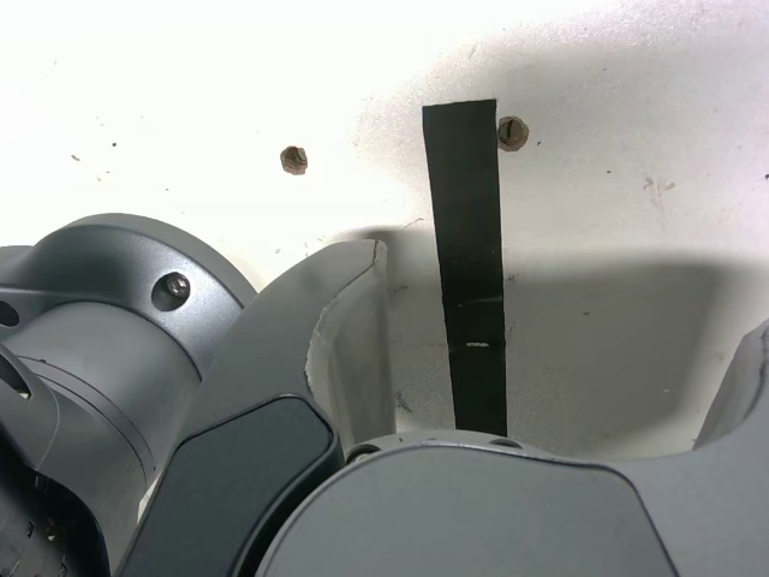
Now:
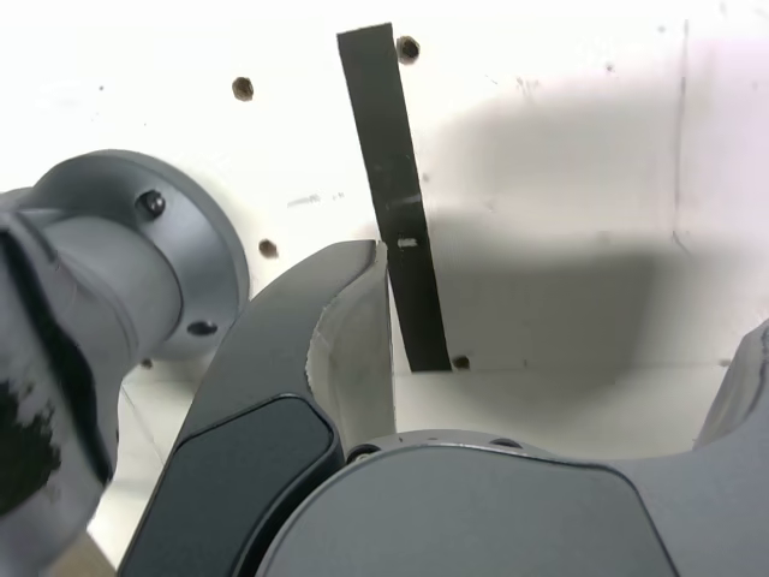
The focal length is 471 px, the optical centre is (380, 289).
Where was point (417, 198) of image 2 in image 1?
[498, 299]
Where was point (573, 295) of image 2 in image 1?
[668, 411]
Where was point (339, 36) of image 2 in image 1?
[425, 109]
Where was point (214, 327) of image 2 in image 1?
hidden
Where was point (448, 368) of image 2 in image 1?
hidden
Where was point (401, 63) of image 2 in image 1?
[502, 147]
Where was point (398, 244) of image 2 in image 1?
[466, 344]
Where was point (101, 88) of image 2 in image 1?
[113, 144]
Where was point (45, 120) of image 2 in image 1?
[42, 175]
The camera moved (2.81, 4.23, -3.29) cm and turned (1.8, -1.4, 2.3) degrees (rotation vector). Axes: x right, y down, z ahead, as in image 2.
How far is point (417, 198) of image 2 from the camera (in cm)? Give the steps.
In image 1: (498, 299)
Lens distortion: small
With the camera's turn undone = (498, 299) rotated by (-1.8, 1.4, -2.3) degrees = (511, 309)
Shift in y = 309 - 198 = 111 px
Pixels from centre = 309 - 289 = 20 px
Depth = (focal length * move down - pixels from centre * move ahead) / shift = (471 * 4.23 - 20 * (-3.29)) / 111 = (1992.33 - (-65.8)) / 111 = 2058.13 / 111 = 18.5 cm
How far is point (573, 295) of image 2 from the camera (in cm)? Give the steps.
In image 1: (668, 411)
Lens distortion: small
With the camera's turn undone = (668, 411) rotated by (-1.8, 1.4, -2.3) degrees = (692, 417)
Shift in y = 417 - 295 = 122 px
Pixels from centre = 417 - 289 = 128 px
Depth = (focal length * move down - pixels from centre * move ahead) / shift = (471 * 4.23 - 128 * (-3.29)) / 122 = (1992.33 - (-421.12)) / 122 = 2413.45 / 122 = 19.8 cm
